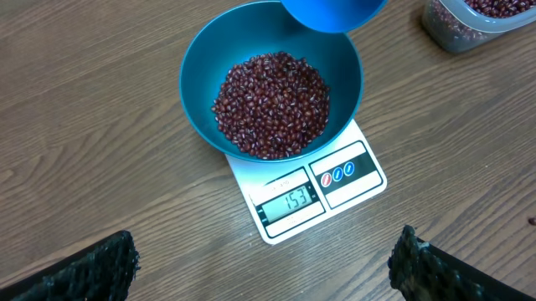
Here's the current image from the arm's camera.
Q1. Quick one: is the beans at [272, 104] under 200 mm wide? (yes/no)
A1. yes

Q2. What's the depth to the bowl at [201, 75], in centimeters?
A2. approximately 28.1 cm

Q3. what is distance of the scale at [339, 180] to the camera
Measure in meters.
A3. approximately 0.302 m

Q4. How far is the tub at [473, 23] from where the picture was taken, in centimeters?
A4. approximately 29.9 cm

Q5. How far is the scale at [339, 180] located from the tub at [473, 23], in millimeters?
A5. approximately 229 mm

